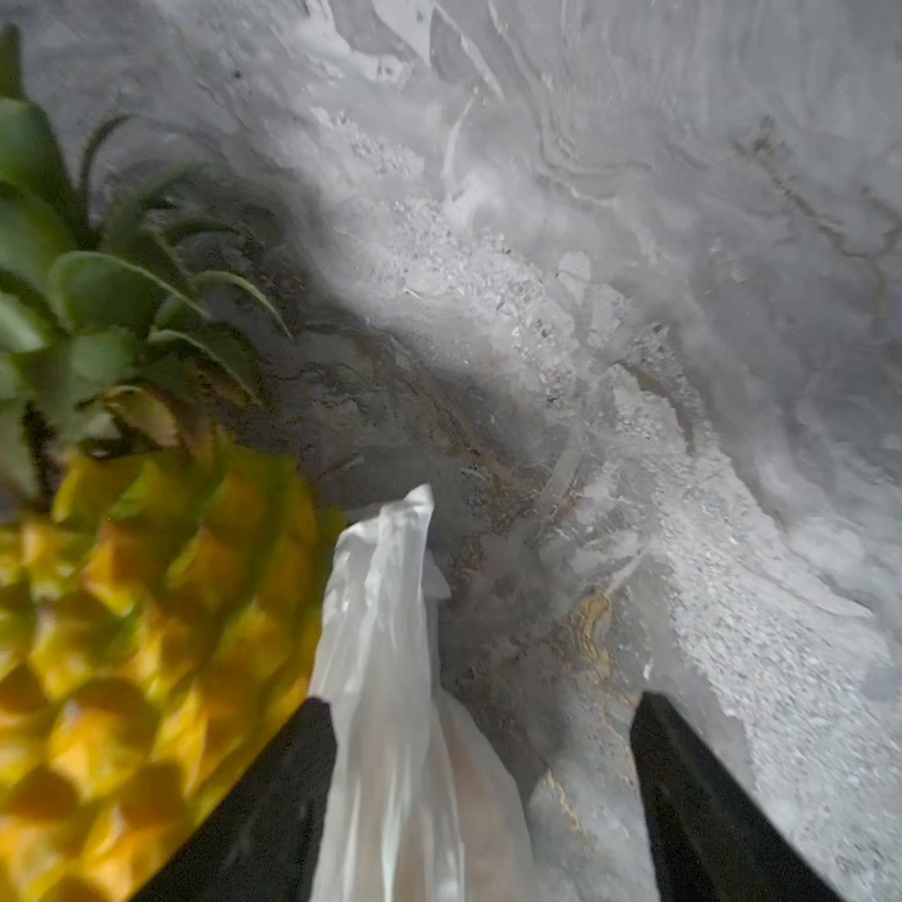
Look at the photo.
**Does the bag @ (401, 850) lie left or right of the jaws?**
Left, no doubt.

**If the hand keeps moving straight where it points, how far until the fingertips are level with the pineapple @ (136, 655)?**
1.5 cm ahead.

**Measure the sideways offset of the pineapple @ (136, 655) from the jaws.**
Looks like 7.7 cm left.

